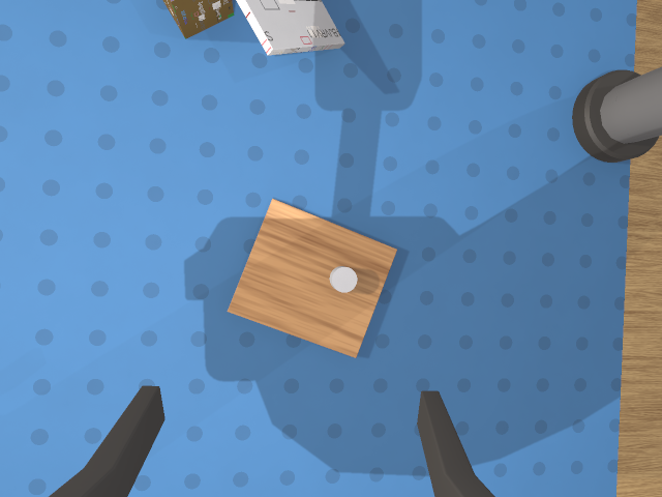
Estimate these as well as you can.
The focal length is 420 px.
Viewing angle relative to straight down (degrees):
9
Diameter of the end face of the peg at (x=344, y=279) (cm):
2.3
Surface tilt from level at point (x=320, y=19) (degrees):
39
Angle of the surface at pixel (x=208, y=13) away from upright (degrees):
0
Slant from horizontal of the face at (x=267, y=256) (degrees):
0
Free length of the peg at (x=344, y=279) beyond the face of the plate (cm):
1.4
